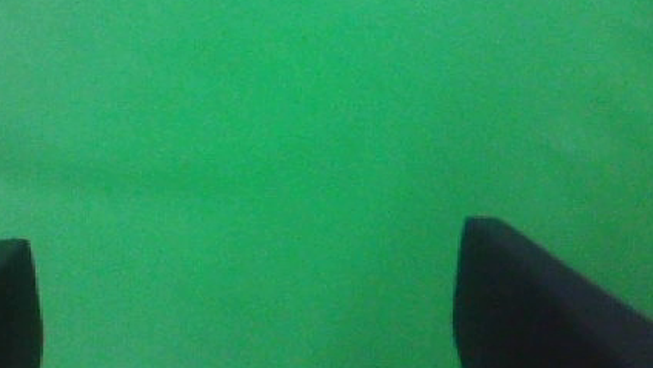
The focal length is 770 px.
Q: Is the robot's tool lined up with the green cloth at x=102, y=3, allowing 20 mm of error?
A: No.
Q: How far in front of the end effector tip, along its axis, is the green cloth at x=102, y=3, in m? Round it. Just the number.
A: 0.20
